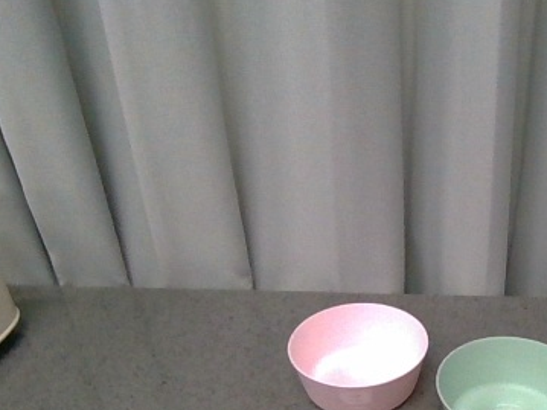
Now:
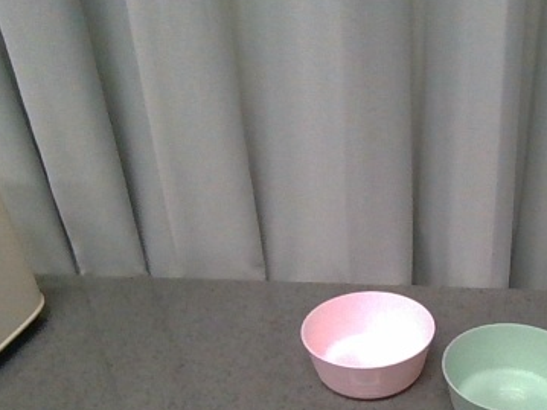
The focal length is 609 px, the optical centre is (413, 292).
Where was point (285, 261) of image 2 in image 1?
[273, 269]
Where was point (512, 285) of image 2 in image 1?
[508, 292]
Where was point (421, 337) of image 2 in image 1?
[414, 353]
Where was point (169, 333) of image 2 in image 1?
[151, 347]
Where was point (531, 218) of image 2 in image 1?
[527, 223]
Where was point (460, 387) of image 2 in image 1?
[455, 405]
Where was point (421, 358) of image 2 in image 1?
[414, 375]
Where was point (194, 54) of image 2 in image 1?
[172, 55]
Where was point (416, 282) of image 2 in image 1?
[409, 290]
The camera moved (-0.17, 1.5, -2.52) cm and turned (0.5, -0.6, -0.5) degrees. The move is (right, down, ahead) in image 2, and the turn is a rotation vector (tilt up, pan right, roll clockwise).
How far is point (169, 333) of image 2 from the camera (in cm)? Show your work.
Same point in image 1: (151, 347)
Lens distortion: small
Corrected for the turn = (151, 347) rotated by (-0.5, 0.6, 0.5) degrees = (158, 350)
Parallax in y = 350 − 333 = 17 px
Pixels from centre = 350 − 292 = 58 px
Depth = (focal length × move down − pixels from centre × move ahead) / parallax = (609 × 1.5 − 58 × (-2.52)) / 17 = (913.5 − (-146.16)) / 17 = 1059.66 / 17 = 62.3 cm
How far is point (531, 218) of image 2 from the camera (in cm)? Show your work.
Same point in image 1: (527, 223)
Lens distortion: small
Corrected for the turn = (527, 223) rotated by (-0.5, 0.6, 0.5) degrees = (534, 229)
Parallax in y = 229 − 218 = 11 px
Pixels from centre = 229 − 292 = -63 px
Depth = (focal length × move down − pixels from centre × move ahead) / parallax = (609 × 1.5 − (-63) × (-2.52)) / 11 = (913.5 − 158.76) / 11 = 754.74 / 11 = 68.6 cm
